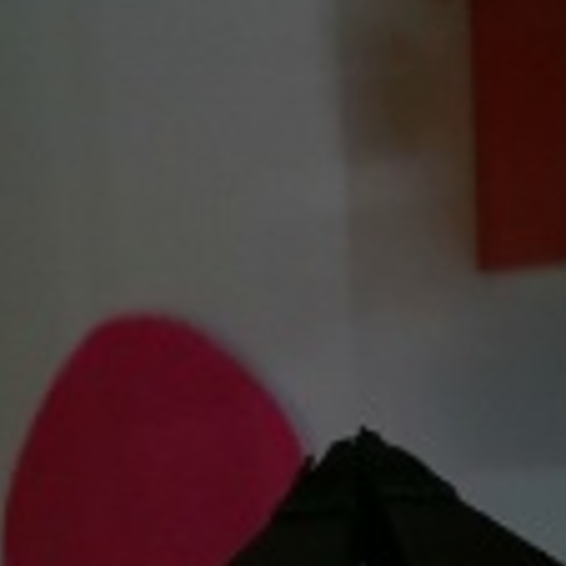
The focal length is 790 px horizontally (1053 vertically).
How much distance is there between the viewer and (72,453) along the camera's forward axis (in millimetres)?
234

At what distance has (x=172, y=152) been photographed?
236 mm

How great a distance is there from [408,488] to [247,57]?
14.6 centimetres

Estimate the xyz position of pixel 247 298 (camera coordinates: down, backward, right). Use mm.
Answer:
(4, -235, -10)

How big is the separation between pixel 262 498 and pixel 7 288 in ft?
0.291

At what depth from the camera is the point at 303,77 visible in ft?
0.778

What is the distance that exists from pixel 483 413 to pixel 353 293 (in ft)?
0.159

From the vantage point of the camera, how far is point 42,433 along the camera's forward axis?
23.4 cm

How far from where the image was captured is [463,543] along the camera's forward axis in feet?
0.319

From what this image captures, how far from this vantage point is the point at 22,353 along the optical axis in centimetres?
23.4

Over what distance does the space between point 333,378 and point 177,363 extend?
46 mm

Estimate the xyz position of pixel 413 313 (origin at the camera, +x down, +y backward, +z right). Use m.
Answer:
(0.007, -0.236, 0.039)

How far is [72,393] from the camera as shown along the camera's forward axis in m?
0.234

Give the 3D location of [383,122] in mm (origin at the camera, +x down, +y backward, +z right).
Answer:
(-35, -237, 30)

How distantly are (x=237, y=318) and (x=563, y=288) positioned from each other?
9.9 cm

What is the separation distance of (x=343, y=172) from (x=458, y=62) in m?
0.042

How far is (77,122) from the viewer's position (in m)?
0.236

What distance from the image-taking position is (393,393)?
23.5cm
